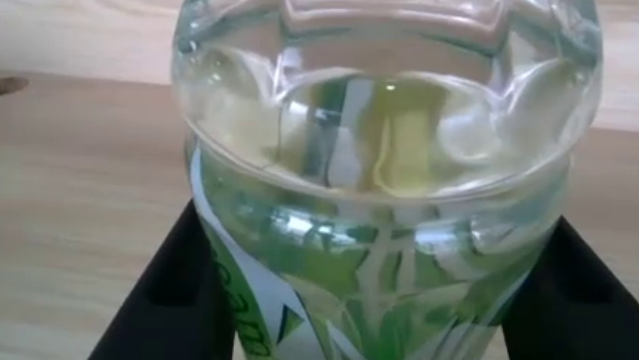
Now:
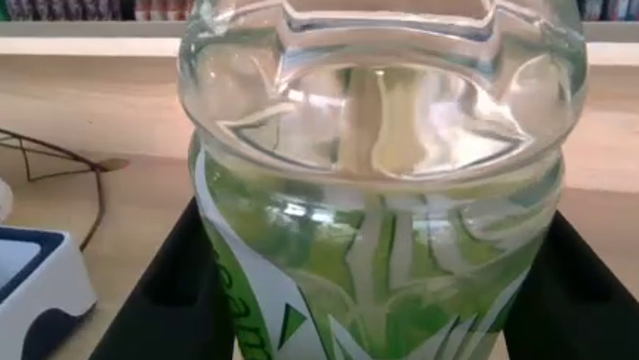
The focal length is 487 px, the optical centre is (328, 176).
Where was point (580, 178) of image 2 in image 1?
[624, 116]
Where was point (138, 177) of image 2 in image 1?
[35, 106]
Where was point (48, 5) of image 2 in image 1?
out of view
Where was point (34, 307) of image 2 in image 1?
out of view
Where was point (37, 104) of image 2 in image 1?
out of view
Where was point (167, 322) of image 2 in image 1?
on the gripper
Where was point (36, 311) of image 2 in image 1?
out of view
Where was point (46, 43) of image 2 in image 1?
out of view
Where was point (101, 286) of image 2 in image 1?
out of view
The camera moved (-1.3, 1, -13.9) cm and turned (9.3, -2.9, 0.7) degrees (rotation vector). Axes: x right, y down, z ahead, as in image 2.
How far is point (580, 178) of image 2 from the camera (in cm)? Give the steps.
Match in image 1: (624, 116)
Lens distortion: small
Without the rotation = (624, 116) rotated by (-9.3, 2.9, -0.7) degrees = (656, 191)
Parallax in x = 656 − 580 = 76 px
Pixels from centre = 656 − 328 = 328 px
Depth = (focal length × move right − pixels from centre × move ahead) ÷ parallax = (487 × (-1.3) − 328 × (-13.9)) ÷ 76 = (-633.1 − (-4559.2)) ÷ 76 = 3926.1 ÷ 76 = 51.7 cm
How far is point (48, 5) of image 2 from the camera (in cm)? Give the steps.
Match in image 1: out of view, so can't triangulate
Depth ≈ 183.0 cm
